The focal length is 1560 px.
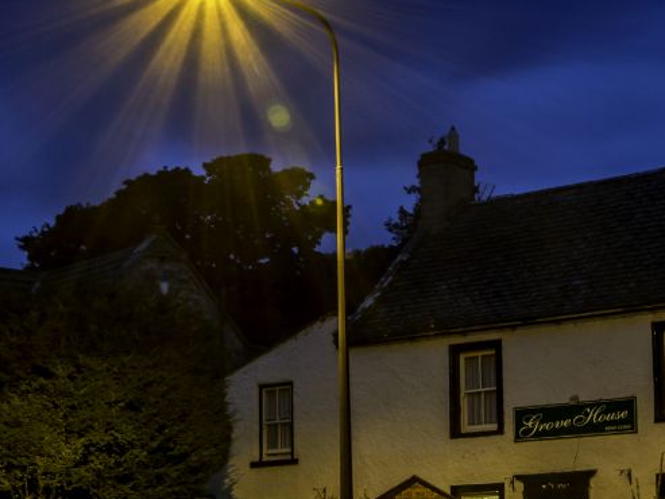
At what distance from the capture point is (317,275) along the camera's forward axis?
61239 mm

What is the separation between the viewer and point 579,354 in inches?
1204

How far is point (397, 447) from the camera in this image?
108 ft

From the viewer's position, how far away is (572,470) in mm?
30176

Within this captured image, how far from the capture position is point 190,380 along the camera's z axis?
102ft

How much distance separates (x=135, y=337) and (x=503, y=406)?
24.5 feet

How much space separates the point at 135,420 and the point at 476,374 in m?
7.14

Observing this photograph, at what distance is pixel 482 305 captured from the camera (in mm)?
32391

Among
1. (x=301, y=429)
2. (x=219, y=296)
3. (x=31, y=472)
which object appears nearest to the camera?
(x=31, y=472)

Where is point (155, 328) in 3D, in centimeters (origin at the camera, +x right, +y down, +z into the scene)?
(-352, 157, 3100)

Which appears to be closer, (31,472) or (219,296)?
(31,472)

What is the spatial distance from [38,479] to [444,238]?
1161cm

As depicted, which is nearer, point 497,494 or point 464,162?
point 497,494

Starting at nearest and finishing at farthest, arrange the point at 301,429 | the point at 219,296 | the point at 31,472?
the point at 31,472 → the point at 301,429 → the point at 219,296

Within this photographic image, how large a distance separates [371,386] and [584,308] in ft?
17.7

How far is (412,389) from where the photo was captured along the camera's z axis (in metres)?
32.8

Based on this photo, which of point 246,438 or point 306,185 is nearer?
point 246,438

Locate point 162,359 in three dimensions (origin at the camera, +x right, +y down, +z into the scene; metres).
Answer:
(-3.34, 2.16, 30.54)

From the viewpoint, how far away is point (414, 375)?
3284 cm

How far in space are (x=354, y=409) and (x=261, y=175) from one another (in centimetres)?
2875

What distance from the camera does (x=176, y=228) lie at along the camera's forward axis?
61385 millimetres

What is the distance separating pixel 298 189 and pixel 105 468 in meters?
34.0

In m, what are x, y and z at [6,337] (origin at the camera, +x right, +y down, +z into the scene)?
(-6.29, 1.70, 29.88)
